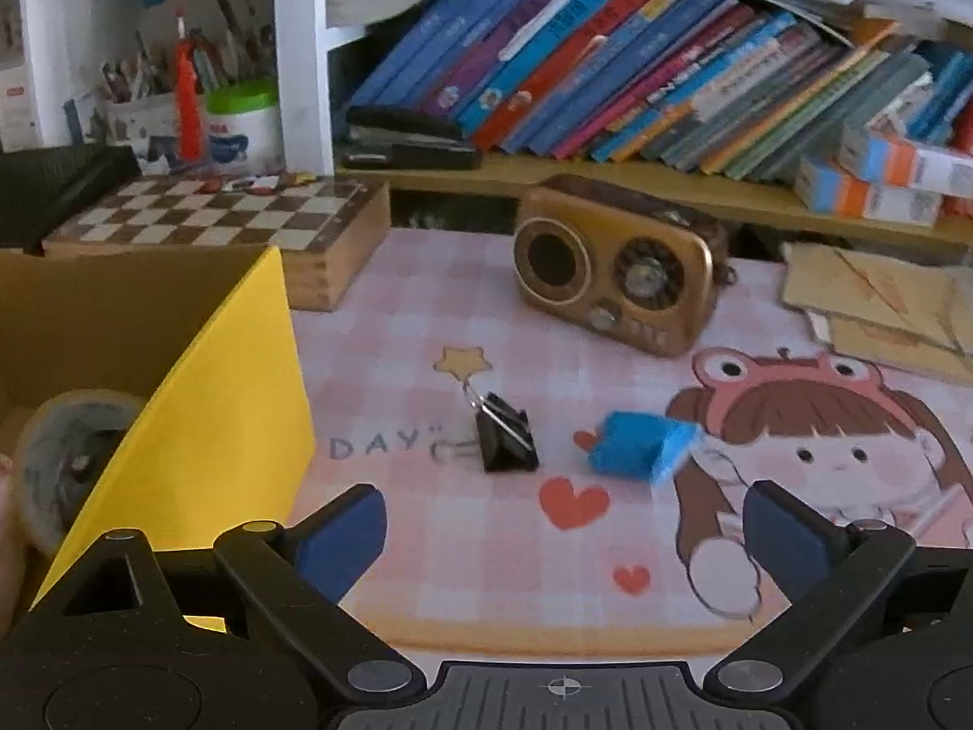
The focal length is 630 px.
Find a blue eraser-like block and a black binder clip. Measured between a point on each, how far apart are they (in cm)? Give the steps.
Blue eraser-like block: pixel (641, 443), depth ~ 30.7 cm
Black binder clip: pixel (506, 435), depth ~ 31.3 cm
Offset in the image plane ~ 6.7 cm
Depth offset = 31.3 - 30.7 = 0.6 cm
Straight-line distance = sqrt(offset in the image plane**2 + depth offset**2) = sqrt(6.7**2 + 0.6**2) = 6.7 cm
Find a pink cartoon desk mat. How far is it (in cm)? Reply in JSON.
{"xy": [412, 568], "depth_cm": 26.0}
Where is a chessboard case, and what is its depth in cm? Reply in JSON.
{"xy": [227, 227], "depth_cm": 41.8}
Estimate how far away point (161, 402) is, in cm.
16.2
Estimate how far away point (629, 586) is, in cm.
26.2
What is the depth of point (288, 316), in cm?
26.4
